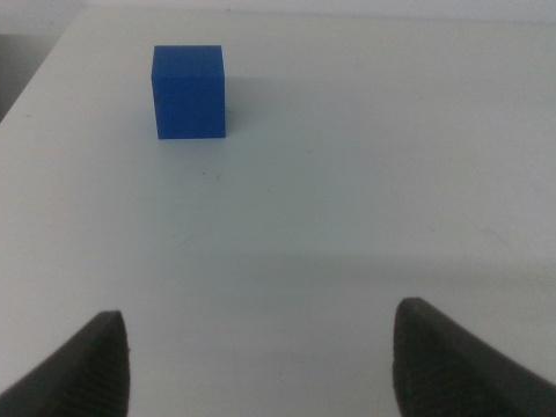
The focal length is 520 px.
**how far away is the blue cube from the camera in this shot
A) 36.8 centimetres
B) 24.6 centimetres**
A) 36.8 centimetres

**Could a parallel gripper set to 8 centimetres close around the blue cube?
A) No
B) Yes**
B) Yes

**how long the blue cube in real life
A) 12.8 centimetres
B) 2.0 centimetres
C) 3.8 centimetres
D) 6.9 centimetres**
D) 6.9 centimetres

